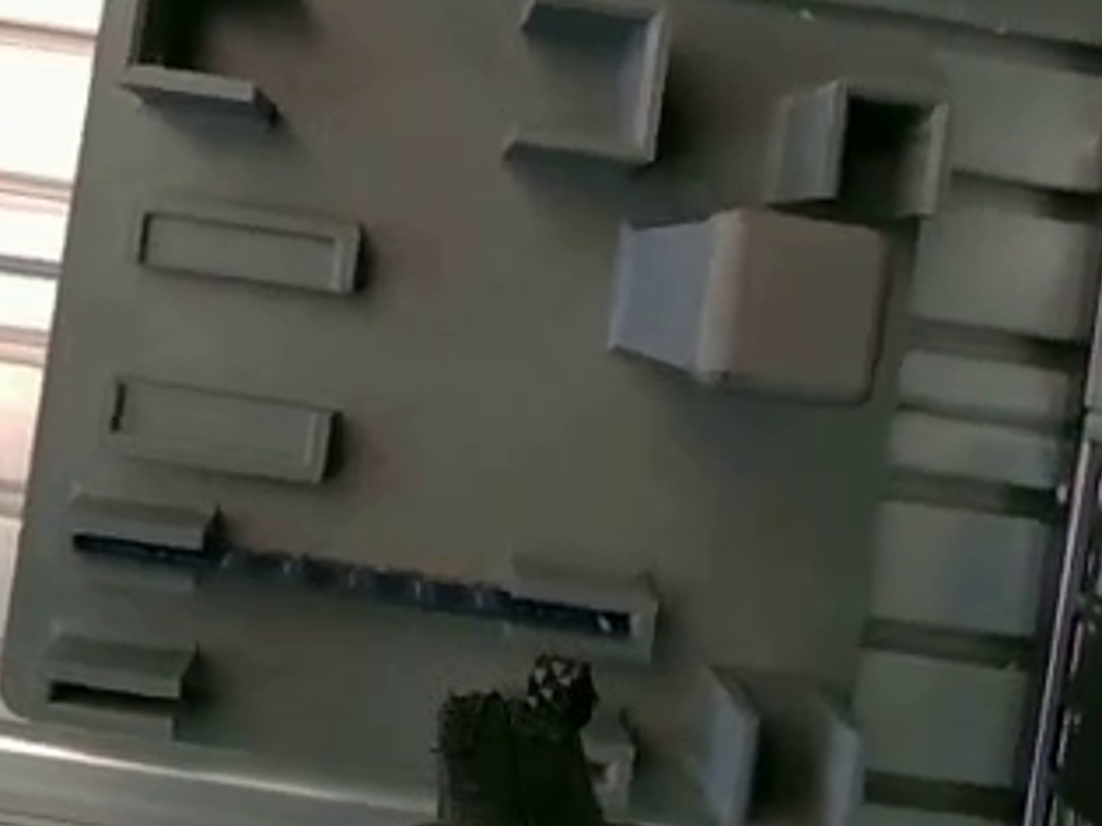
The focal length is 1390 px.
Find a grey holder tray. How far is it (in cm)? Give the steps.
Position in the image: (460, 376)
Edges: (58, 326), (882, 444)
Size in the image = √((882 - 58)² + (444 - 326)²) = 832 px
Real size ≈ 21.4 cm
Depth = focal length · real size / size in the image = 1390 · 21.4 / 832 = 35.8 cm
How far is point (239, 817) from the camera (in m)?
0.357
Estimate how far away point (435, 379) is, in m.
0.355
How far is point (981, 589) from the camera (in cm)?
36.3
